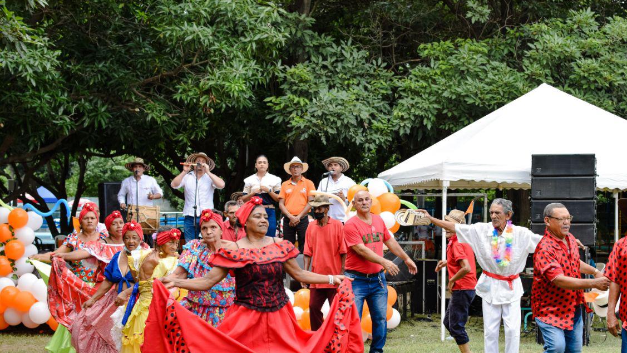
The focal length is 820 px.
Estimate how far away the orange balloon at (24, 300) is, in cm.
1153.1
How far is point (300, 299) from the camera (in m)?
10.734
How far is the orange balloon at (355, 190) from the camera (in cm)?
1214.1
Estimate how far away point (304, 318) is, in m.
10.320
